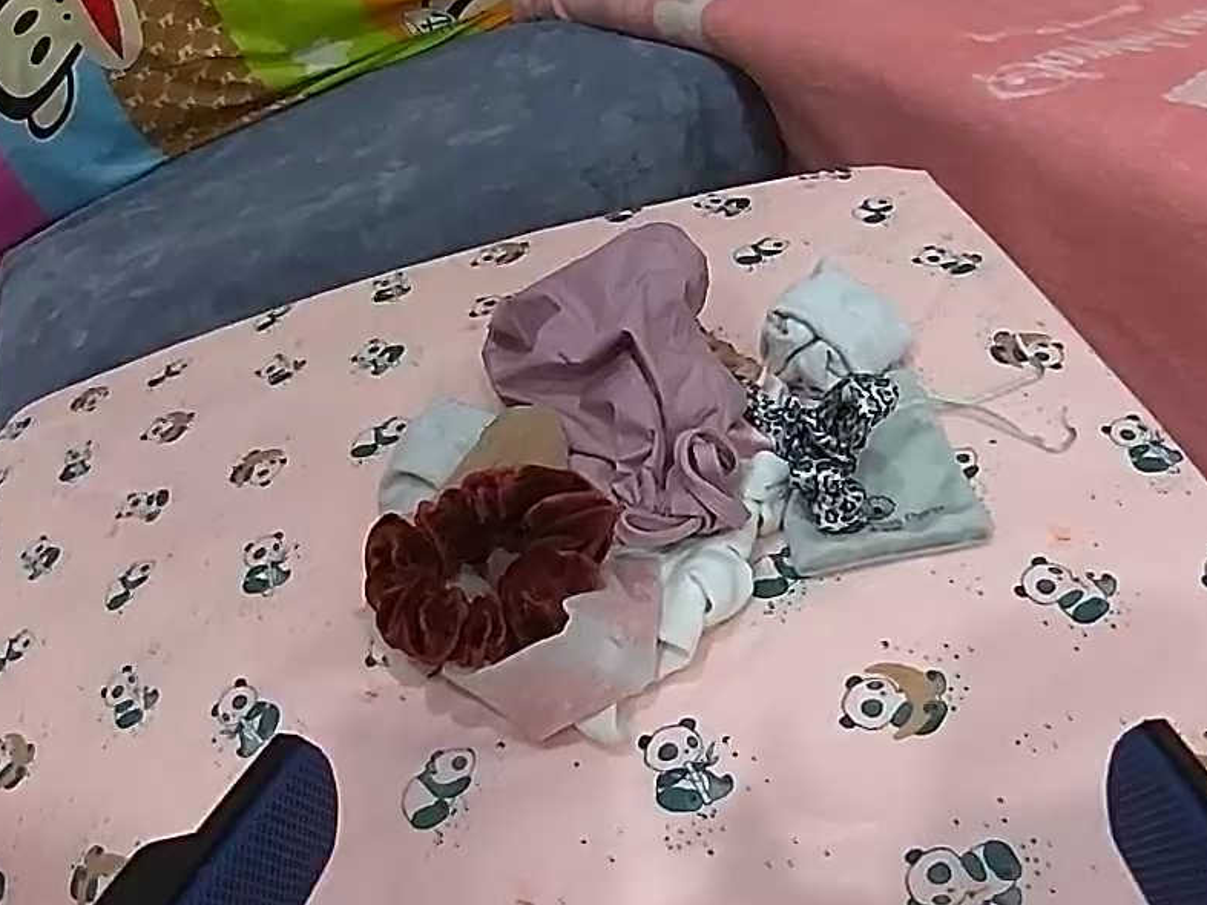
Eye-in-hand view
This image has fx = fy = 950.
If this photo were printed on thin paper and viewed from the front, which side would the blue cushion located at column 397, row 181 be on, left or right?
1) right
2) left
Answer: 2
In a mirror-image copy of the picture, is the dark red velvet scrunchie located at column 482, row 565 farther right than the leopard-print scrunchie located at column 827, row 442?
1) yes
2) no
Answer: 1
